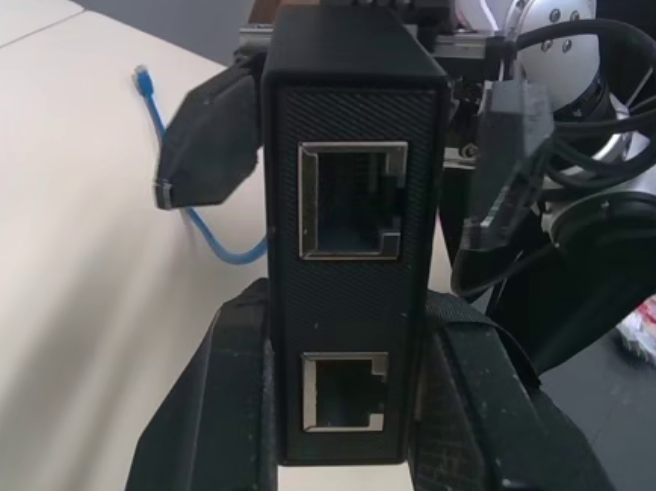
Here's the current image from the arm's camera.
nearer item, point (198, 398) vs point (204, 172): Point (198, 398)
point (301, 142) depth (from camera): 74mm
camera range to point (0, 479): 194mm
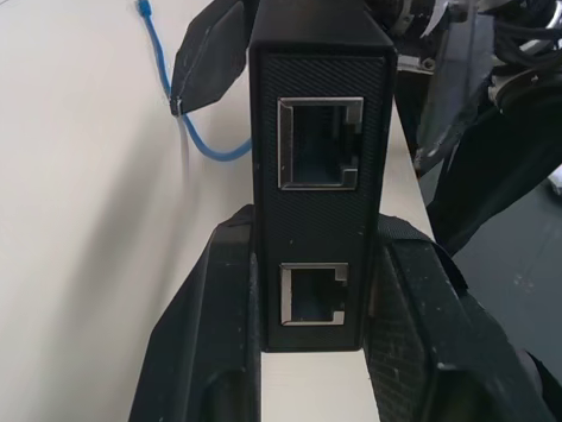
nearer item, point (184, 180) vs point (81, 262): Point (81, 262)
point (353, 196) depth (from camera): 76mm
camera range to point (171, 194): 290mm
